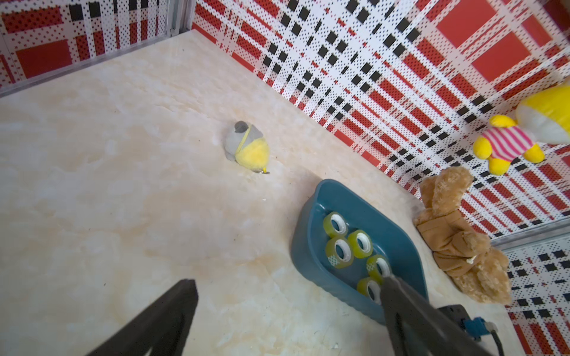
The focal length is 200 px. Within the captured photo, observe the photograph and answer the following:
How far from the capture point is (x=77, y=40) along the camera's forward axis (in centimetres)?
32.1

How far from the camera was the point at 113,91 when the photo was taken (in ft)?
0.98

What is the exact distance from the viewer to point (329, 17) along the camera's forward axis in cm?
44.9

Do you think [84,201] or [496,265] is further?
[496,265]

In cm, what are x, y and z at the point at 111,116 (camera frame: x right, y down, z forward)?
(-24.5, -7.7, 27.8)

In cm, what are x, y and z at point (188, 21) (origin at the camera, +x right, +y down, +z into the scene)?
(-24.9, -36.3, 50.3)

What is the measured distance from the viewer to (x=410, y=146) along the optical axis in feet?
2.01

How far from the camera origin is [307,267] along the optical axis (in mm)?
281

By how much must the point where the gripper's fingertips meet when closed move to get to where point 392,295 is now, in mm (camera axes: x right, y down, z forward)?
(45, -2, -9)

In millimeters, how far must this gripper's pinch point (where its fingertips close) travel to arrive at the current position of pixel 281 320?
206

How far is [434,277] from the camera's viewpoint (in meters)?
0.49

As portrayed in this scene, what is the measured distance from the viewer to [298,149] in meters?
0.47

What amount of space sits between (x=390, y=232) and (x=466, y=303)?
327mm

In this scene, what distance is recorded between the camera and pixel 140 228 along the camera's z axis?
23.1 centimetres

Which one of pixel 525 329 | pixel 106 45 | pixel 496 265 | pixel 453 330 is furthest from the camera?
pixel 525 329

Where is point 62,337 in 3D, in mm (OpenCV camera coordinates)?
(-186, 125, 165)

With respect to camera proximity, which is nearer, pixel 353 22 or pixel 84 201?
pixel 84 201

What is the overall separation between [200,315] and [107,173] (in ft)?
0.63

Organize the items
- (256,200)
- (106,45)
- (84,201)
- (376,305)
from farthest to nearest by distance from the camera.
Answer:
1. (106,45)
2. (256,200)
3. (376,305)
4. (84,201)

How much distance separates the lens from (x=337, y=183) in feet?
1.18

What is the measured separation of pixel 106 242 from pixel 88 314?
6.0 centimetres

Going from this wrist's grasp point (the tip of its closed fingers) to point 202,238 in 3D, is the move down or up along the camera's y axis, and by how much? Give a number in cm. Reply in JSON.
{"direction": "down", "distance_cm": 2.6}

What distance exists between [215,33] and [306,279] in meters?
0.58

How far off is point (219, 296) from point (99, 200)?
17.1 cm

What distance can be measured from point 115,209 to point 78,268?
0.198ft

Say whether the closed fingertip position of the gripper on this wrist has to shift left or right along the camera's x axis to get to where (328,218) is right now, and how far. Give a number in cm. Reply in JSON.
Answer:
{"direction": "right", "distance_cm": 7.5}

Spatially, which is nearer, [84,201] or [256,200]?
[84,201]
